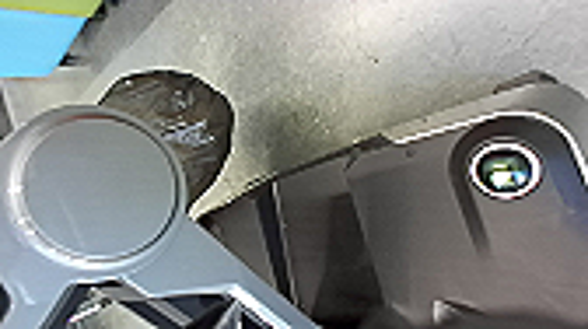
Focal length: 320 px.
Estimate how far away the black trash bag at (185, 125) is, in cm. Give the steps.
True span ~ 21.5 cm
Edge pixels: (140, 74), (222, 166)
Span in the image = sqrt((222 - 140)**2 + (166 - 74)**2) = 123 px
Depth = focal length * true span / span in the image = 320 * 21.5 / 123 = 55.9 cm
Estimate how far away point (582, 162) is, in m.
0.26
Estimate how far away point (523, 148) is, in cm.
27.7
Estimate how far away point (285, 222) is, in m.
0.56
